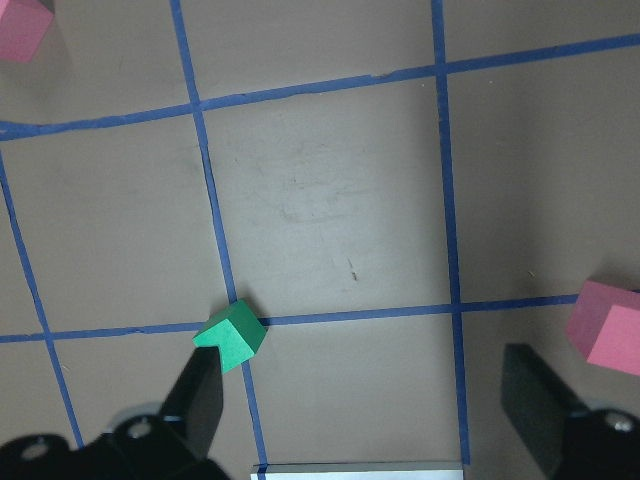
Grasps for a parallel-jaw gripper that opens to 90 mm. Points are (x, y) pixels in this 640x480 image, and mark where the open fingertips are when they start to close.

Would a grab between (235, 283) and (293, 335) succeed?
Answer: No

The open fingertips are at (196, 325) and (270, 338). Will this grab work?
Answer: Yes

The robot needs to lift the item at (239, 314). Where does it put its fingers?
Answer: [[201, 311], [264, 354]]

